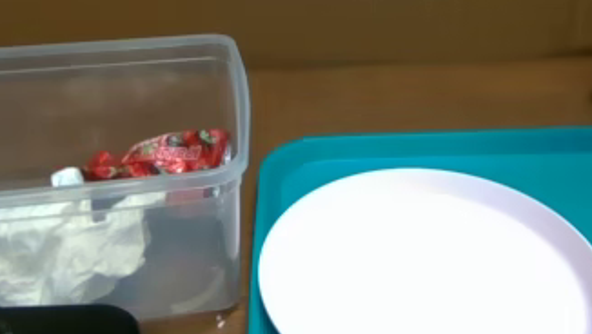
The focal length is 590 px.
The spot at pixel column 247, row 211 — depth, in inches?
roughly 16.0 in
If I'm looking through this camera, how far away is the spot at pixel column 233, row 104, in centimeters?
roughly 34.4 cm
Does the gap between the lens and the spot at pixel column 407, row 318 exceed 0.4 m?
nope
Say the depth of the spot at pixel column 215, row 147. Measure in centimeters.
roughly 37.0 cm
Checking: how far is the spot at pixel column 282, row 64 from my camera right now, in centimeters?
roughly 62.1 cm
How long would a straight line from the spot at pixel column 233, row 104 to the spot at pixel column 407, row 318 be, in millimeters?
roughly 154 mm
